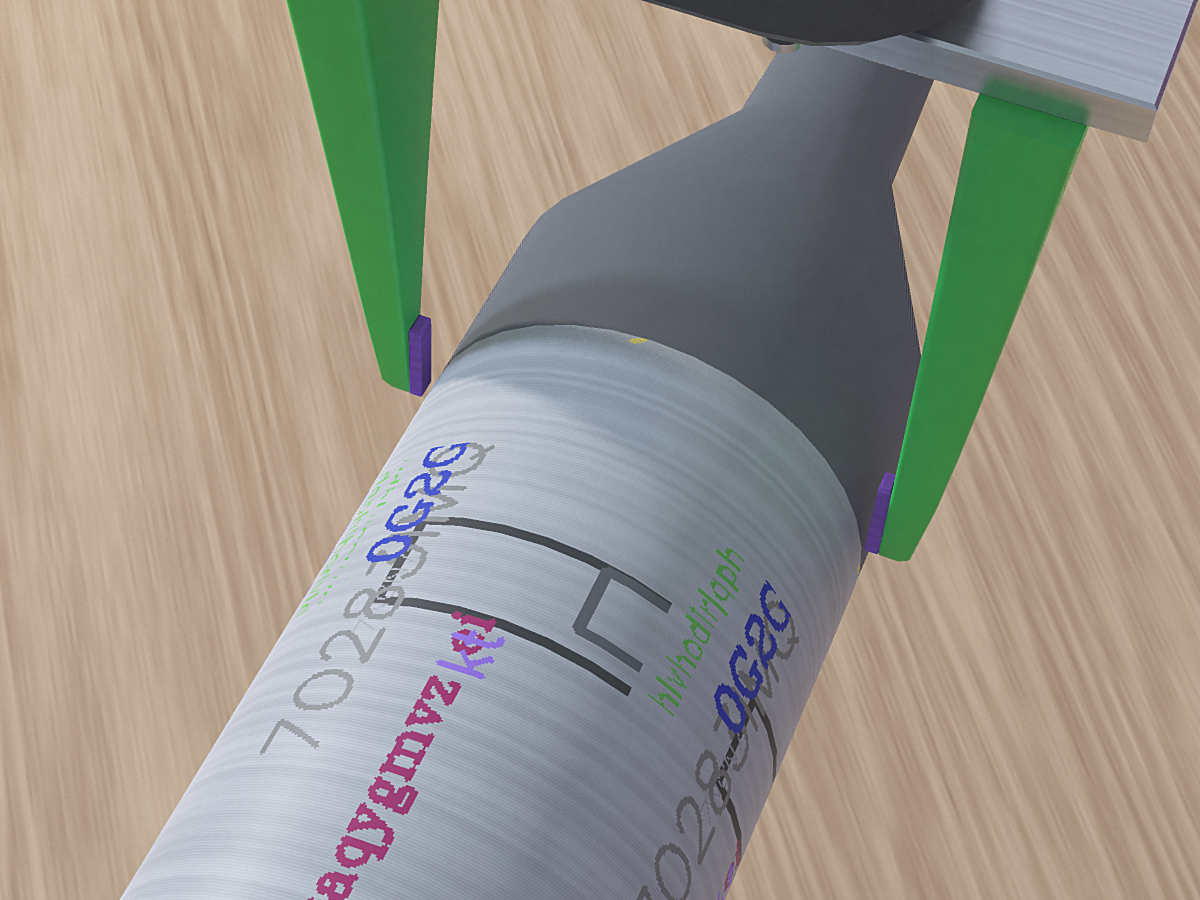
Which is nearest the camera out of the spot at (56, 6) and the spot at (895, 462)? Reply in plain English.
Answer: Between the spot at (56, 6) and the spot at (895, 462), the lens is nearest to the spot at (895, 462).
From this vantage point, how far off is the spot at (898, 157)? Reply in plain English.
Answer: The spot at (898, 157) appears at a camera distance of 42.6 cm.
From the camera's point of view, is the spot at (74, 626) more than 20 cm away? Return a boolean.
Answer: True
What's the camera depth reading for the spot at (744, 91)? Reply in plain English.
Answer: The spot at (744, 91) has a depth from the camera of 62.3 cm.
Roughly how far is the spot at (74, 626) from the spot at (893, 136) in the actual scene? Reply in plain English.
Answer: The 3D distance between the spot at (74, 626) and the spot at (893, 136) comes to 22.1 cm.
Length of the straight line joining the spot at (744, 91) and the spot at (895, 462)? Reply in plain English.
Answer: The segment joining the spot at (744, 91) and the spot at (895, 462) has a length of 26.9 cm.
Quick one: depth of the spot at (743, 519)? Reply in plain English.
Answer: As far as I can tell, the spot at (743, 519) is 33.5 cm from the camera.
Quick one: depth of the spot at (893, 136)? Reply in plain English.
Answer: From the viewpoint of this photo, the spot at (893, 136) is 42.3 cm away.
